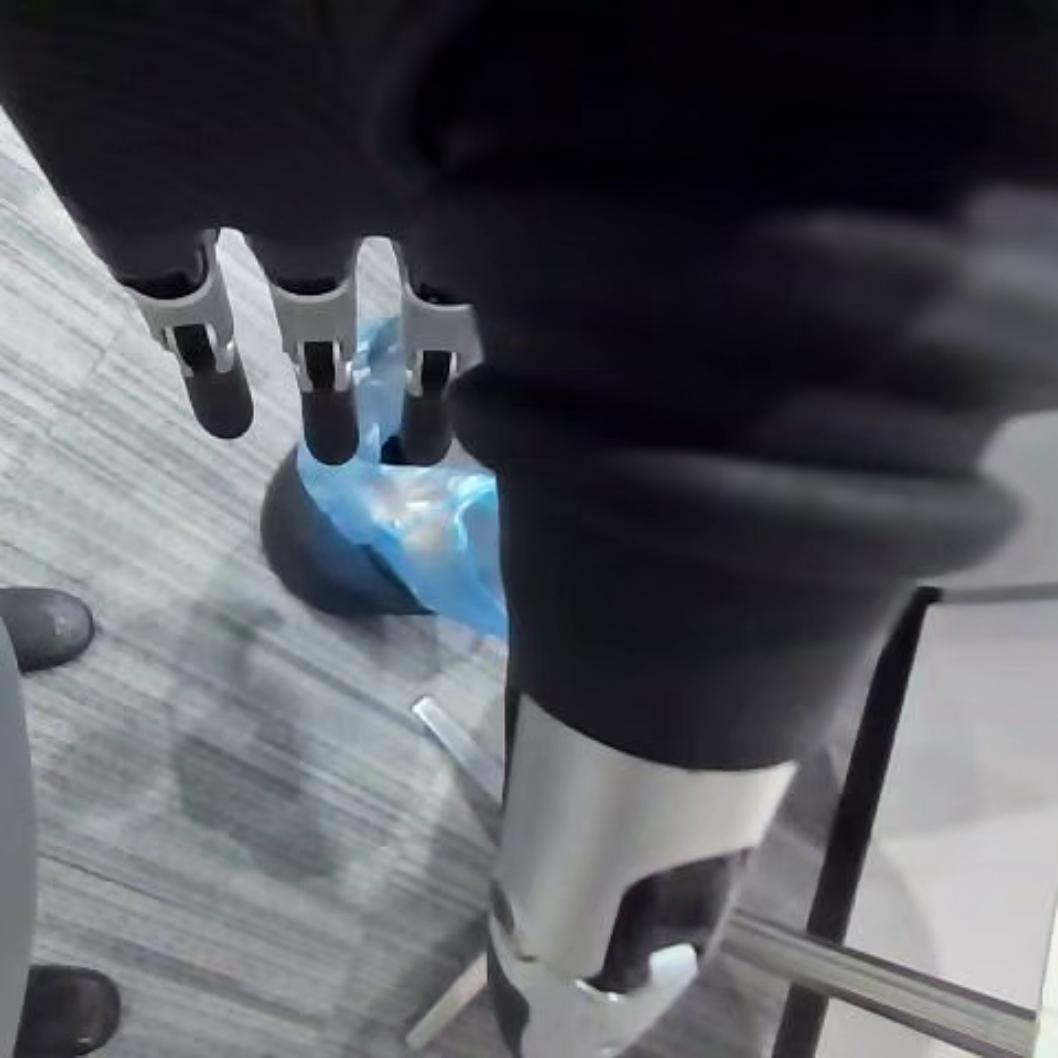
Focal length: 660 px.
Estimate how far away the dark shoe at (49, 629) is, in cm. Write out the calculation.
Physical span ≈ 6.1 cm
Endpoints: (32, 589), (64, 661)
Span in the image = √((64 - 32)² + (661 - 589)²) = 79 px
Distance = focal length · physical span / span in the image = 660 · 6.1 / 79 = 51.0 cm
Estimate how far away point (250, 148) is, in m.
0.063
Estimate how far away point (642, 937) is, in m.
0.087
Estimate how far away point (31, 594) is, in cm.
50.5
